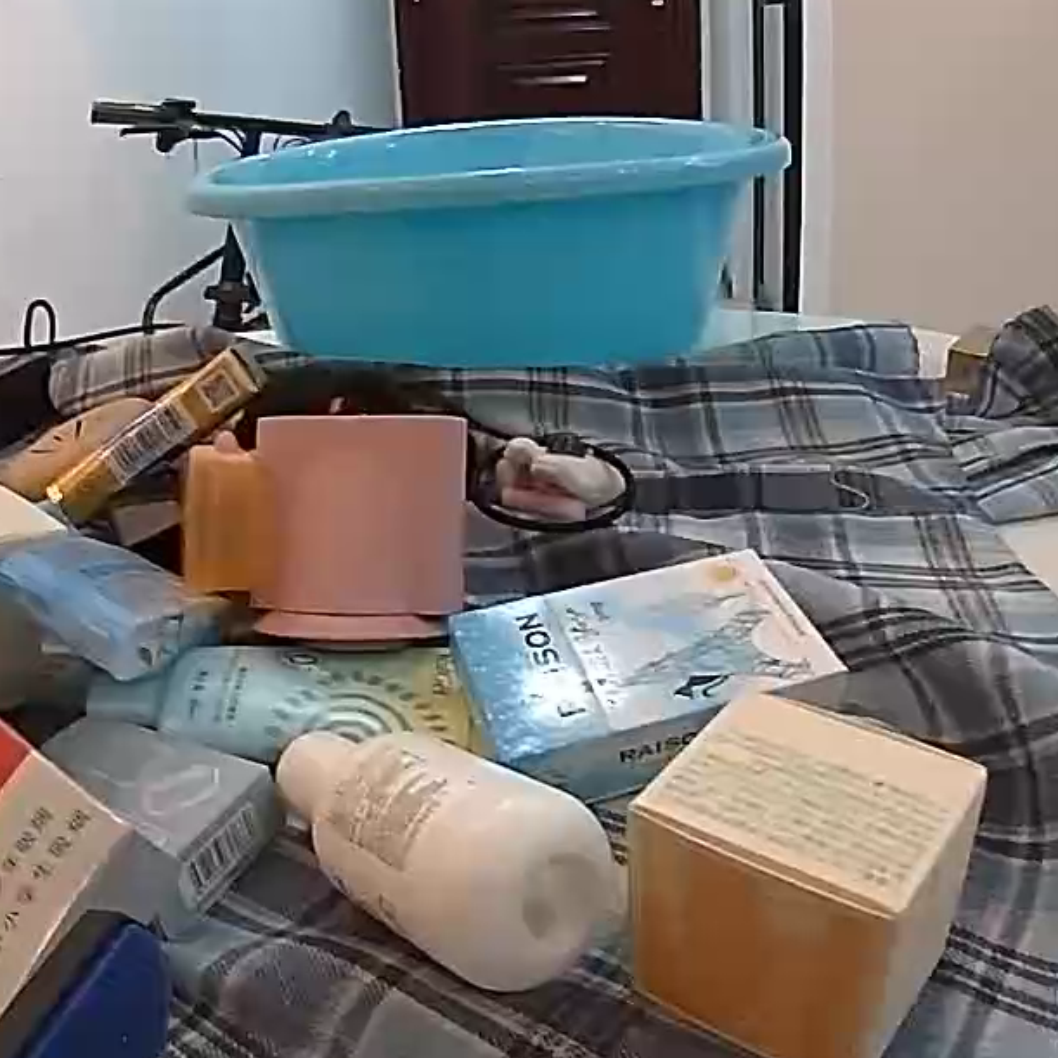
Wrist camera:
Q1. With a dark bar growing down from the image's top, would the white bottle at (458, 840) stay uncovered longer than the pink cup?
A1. yes

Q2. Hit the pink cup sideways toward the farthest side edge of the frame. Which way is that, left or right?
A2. right

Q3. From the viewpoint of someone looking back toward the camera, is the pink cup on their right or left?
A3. right

